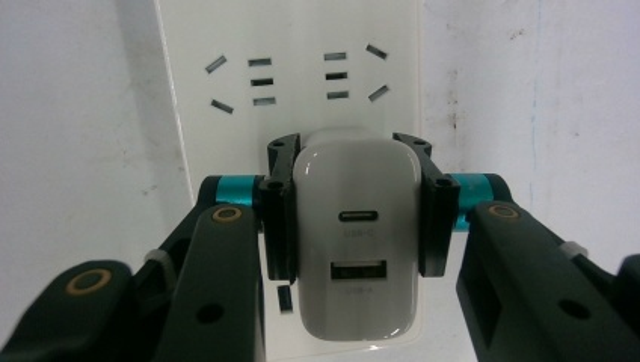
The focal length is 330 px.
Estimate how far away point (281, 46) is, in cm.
10.8
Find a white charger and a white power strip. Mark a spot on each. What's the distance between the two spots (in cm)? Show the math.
White charger: at (356, 169), depth ≈ 8.4 cm
White power strip: at (287, 67), depth ≈ 11.0 cm
Offset across the image ≈ 4.1 cm
Depth offset = 11.0 − 8.4 = 2.6 cm
Straight-line distance = √(offset across the image² + depth offset²) = √(4.1² + 2.6²) = 4.9 cm
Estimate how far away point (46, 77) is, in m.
0.131
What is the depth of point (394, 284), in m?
0.090
